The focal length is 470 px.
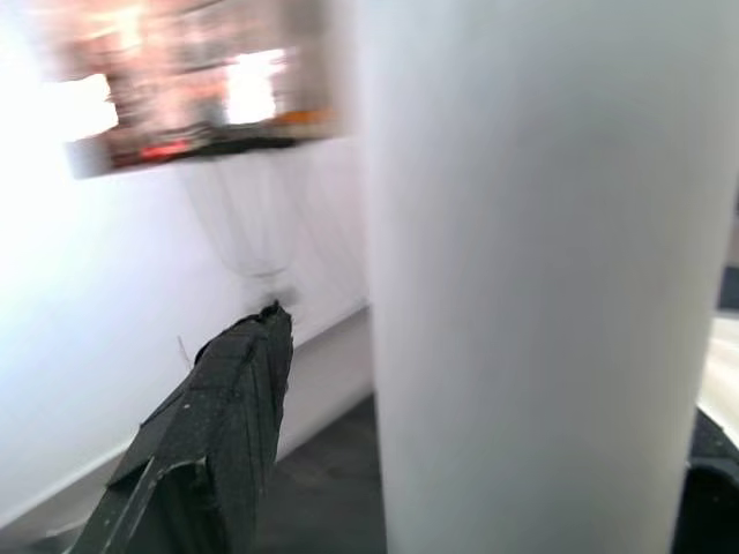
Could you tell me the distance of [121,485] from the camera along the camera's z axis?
0.063 metres

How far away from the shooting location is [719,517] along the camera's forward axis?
0.061 meters

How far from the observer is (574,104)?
4.5 cm

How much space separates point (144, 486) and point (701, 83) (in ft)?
0.252

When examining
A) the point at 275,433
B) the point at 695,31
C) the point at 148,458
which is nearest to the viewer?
the point at 695,31

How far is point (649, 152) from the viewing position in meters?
0.045

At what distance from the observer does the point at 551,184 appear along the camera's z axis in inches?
1.92

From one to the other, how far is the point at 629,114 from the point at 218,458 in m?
0.064

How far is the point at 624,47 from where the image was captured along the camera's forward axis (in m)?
0.043

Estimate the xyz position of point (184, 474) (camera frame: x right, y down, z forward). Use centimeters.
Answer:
(-2.5, 2.7, 6.1)

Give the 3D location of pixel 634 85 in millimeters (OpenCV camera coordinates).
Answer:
(25, -17, 44)

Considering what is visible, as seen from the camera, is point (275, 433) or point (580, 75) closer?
point (580, 75)

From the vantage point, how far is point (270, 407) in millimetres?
88

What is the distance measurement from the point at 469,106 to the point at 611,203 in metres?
0.018

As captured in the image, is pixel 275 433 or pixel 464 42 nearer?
pixel 464 42

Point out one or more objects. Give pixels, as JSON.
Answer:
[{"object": "leg", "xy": [544, 289]}]

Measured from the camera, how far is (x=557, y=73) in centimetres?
4.5
